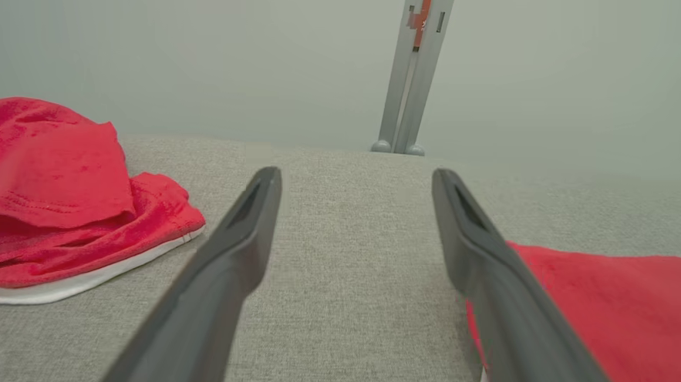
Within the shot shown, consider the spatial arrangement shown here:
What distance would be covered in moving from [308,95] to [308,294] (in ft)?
1.698

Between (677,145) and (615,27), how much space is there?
0.358 metres

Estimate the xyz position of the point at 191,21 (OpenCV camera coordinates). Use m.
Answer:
(-0.249, -0.285, 0.610)

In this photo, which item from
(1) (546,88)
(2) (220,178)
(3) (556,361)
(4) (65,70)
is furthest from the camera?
(1) (546,88)

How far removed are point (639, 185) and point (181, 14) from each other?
72.1 centimetres

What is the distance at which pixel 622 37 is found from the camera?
0.670m

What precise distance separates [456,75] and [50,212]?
65.3 centimetres

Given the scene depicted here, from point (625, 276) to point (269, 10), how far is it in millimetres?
599

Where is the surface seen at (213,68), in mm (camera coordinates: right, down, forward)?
(-226, -218, 658)

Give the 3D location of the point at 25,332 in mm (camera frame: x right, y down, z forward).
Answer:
(-171, 77, 206)

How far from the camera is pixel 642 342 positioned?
20.9 cm

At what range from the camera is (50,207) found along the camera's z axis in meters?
0.239

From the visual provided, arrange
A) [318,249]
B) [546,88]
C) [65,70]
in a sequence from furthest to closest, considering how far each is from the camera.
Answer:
[546,88] > [65,70] > [318,249]

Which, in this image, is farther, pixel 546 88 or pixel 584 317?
pixel 546 88

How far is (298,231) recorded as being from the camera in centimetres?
29.7

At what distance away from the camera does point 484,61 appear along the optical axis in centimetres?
68.2

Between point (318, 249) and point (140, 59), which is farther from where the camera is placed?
point (140, 59)

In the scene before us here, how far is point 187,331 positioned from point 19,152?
10.92 inches

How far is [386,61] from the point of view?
677 mm

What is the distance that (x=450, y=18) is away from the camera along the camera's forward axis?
0.636 meters

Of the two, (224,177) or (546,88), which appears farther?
(546,88)

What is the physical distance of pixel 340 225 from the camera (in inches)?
12.18

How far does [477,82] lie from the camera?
70.4cm
